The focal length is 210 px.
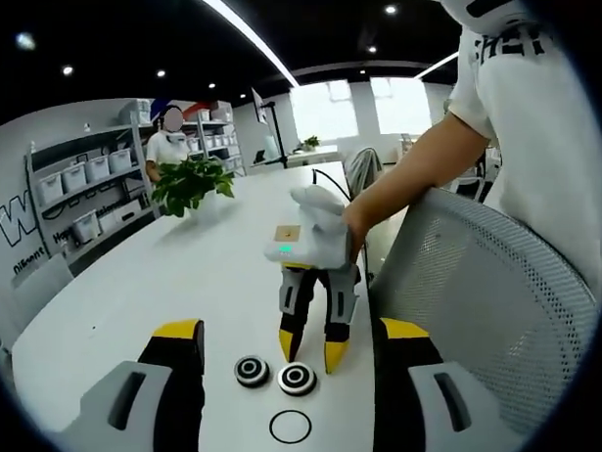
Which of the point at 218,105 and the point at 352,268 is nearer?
the point at 352,268

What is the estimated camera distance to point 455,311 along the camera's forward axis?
0.149 meters

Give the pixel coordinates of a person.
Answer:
[170, 140]

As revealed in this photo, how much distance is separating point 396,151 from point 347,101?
6.362ft

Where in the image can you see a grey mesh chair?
[479,284]

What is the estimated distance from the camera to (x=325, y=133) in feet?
17.165

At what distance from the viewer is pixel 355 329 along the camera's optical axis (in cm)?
25.6

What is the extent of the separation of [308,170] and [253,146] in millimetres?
4437

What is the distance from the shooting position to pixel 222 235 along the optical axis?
2.165 ft

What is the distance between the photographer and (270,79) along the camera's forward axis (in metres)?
4.275

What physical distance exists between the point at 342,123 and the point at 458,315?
579.6 centimetres

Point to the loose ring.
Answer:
(290, 426)

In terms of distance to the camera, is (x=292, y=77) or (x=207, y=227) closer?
(x=207, y=227)

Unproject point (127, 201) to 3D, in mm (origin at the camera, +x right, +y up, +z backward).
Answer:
(-2340, 346, -2061)

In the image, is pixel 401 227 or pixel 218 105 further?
pixel 218 105

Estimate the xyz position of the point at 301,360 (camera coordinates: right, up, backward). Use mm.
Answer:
(2, -171, -223)

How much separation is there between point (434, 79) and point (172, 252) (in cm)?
710.7

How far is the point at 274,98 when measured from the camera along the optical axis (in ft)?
16.591

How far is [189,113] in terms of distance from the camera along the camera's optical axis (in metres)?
3.392

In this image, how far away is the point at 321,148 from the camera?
15.261 feet
